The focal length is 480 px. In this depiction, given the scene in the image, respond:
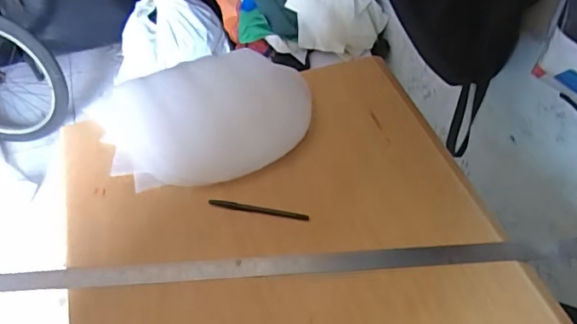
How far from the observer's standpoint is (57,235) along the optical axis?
5.429ft

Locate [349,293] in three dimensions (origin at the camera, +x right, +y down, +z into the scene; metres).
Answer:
(0.077, 0.168, 0.608)

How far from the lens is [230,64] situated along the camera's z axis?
2.921ft

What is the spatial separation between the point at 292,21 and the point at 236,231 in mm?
874

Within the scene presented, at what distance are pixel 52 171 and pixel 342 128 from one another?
1352 millimetres

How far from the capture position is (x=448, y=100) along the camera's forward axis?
4.211ft

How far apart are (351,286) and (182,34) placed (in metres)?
1.407

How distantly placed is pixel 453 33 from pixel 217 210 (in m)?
0.732

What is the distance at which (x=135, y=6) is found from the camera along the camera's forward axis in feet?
5.545

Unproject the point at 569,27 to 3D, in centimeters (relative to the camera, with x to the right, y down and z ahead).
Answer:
(38.0, -18.1, 66.6)

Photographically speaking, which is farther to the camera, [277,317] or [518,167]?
[518,167]

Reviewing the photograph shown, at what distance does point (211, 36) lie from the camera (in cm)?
178.7

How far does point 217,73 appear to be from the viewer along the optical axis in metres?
0.855

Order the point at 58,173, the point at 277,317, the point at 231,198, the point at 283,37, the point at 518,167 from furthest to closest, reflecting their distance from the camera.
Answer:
1. the point at 58,173
2. the point at 283,37
3. the point at 518,167
4. the point at 231,198
5. the point at 277,317

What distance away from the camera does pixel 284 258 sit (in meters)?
0.648

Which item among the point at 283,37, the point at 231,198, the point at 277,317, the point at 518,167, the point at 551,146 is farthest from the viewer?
the point at 283,37

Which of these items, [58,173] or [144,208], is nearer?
[144,208]

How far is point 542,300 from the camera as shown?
595 millimetres

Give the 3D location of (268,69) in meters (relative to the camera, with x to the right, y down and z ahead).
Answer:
(-0.035, -0.162, 0.855)

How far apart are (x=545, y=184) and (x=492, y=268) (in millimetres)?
458

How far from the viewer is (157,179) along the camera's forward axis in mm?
732

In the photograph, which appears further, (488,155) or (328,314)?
(488,155)

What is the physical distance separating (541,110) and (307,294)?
2.085 ft
